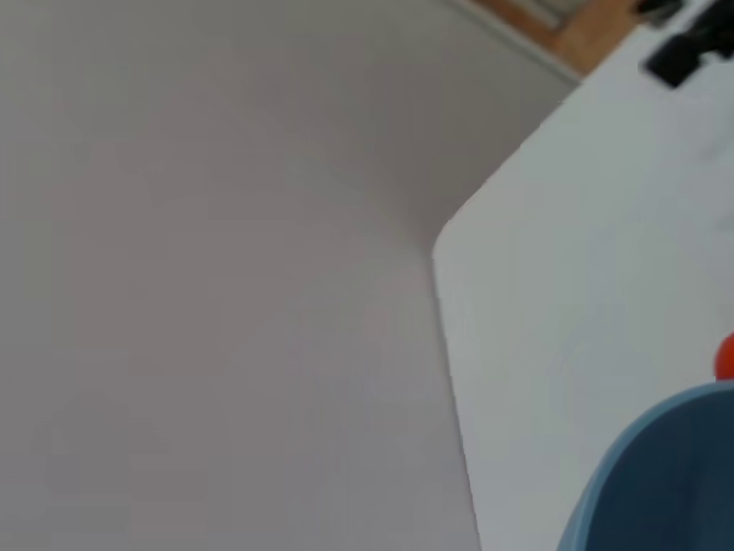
Operator: Compute the depth of the surface at (70, 122) in camera coordinates.
Robot: The camera is 530 mm from the surface at (70, 122).
Operator: Compute the depth of the surface at (70, 214) in camera coordinates.
Robot: The camera is 476 mm from the surface at (70, 214).
Operator: Compute the depth of the surface at (486, 169) in camera coordinates.
Robot: The camera is 909 mm from the surface at (486, 169).
Operator: Compute the depth of the surface at (312, 418) in camera coordinates.
Robot: The camera is 492 mm from the surface at (312, 418).
Operator: Compute the depth of the surface at (259, 543) in camera coordinates.
Robot: The camera is 413 mm from the surface at (259, 543).
Operator: Compute the depth of the surface at (177, 387) in camera coordinates.
Robot: The camera is 444 mm from the surface at (177, 387).
Operator: Distance of the surface at (198, 53) from the lens?
Robot: I'd say 688 mm.
Operator: How long would a straight line from the surface at (70, 214) to the surface at (259, 543) be?
Robot: Straight line: 237 mm.
